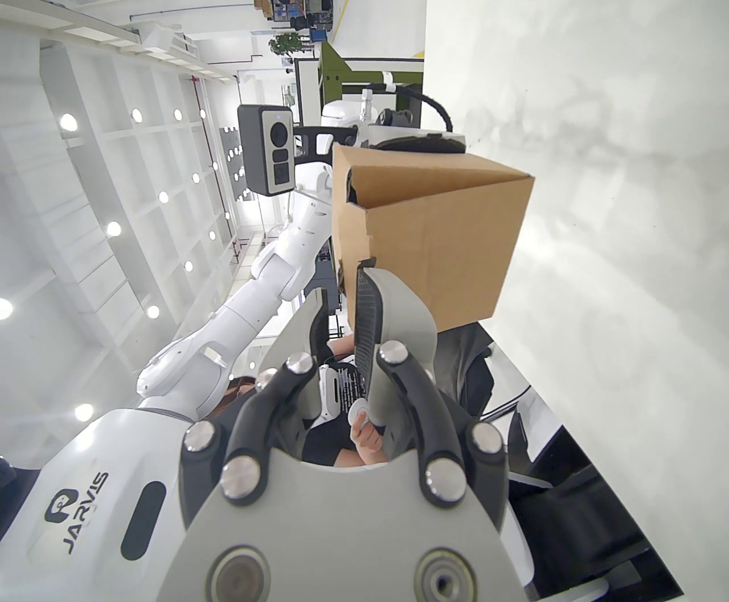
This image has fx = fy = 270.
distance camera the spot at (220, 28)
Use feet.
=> 13.3 feet
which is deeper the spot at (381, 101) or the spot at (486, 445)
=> the spot at (381, 101)
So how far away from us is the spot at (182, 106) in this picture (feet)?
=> 18.2 feet
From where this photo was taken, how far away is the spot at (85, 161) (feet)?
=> 12.3 feet
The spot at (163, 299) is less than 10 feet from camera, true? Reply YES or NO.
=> NO
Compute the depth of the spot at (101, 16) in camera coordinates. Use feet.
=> 10.9 feet
